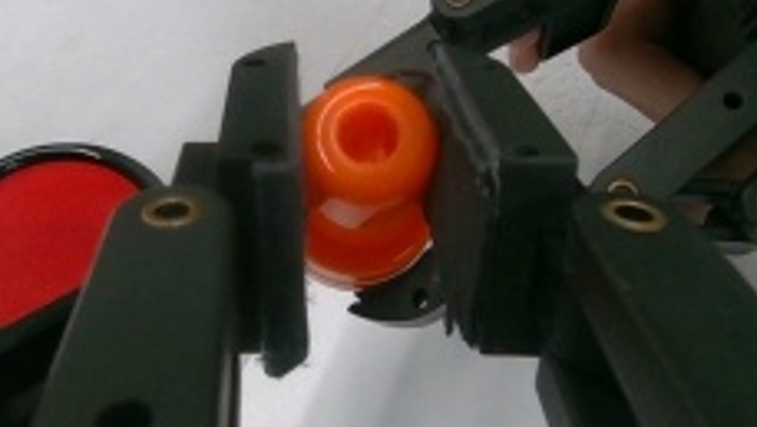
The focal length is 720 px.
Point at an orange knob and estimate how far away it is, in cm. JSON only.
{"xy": [368, 130], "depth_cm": 10.4}
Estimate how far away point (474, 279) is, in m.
0.089
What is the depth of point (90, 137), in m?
0.235
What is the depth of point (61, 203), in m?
0.206
